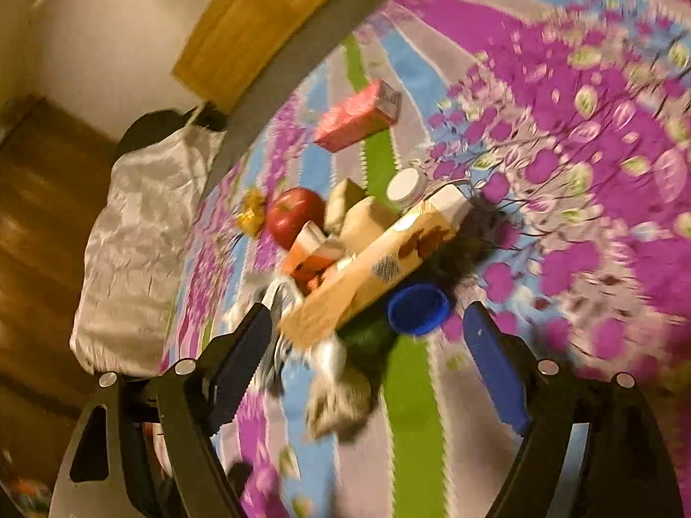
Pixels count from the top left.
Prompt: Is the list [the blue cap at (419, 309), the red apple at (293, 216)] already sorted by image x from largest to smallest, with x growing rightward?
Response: yes

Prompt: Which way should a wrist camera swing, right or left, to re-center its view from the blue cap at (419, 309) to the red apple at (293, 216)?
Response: left

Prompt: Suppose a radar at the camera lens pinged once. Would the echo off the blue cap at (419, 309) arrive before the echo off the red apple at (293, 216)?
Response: yes

